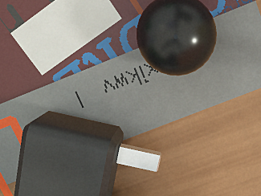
(1) Which is farther from the spot the photo was taken from, the ball at [176, 34] or point [243, 94]?
Solution: Point [243, 94].
(2) How do point [218, 114] and point [160, 29] compare, which is closer to the camera?
Solution: Point [160, 29].
(3) How far away from the viewer does the plug at [76, 174] sit, in cm?
Solution: 13.1 centimetres.
(4) How far is the ball at [176, 34] from the plug at [76, 174], in cm?
Solution: 5.6 centimetres.
